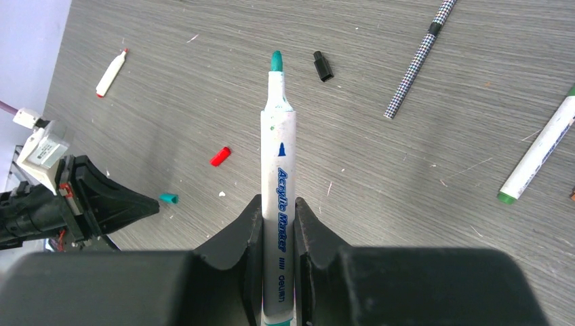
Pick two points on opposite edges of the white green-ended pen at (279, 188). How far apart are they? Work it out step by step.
True span ≈ 1.2 cm
Edges: (262, 188), (294, 188)
Span in the image = 294 − 262 = 32 px
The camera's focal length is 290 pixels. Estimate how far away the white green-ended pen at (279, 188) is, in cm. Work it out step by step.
Depth = focal length × true span ÷ span in the image = 290 × 1.2 ÷ 32 = 10.9 cm
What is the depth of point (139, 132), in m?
0.494
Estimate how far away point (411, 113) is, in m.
0.281
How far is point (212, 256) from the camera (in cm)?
7.4
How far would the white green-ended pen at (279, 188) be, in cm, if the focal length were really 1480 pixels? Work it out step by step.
Depth = focal length × true span ÷ span in the image = 1480 × 1.2 ÷ 32 = 55.5 cm
